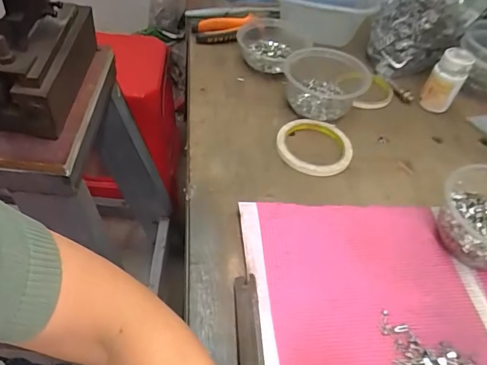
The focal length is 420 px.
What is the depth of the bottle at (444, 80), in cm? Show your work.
Edges: (465, 49), (427, 111)
Actual span ≈ 10.4 cm
Span in pixels = √((465 − 427)² + (111 − 49)²) = 73 px
Distance = focal length × actual span ÷ span in pixels = 420 × 10.4 ÷ 73 = 59.8 cm
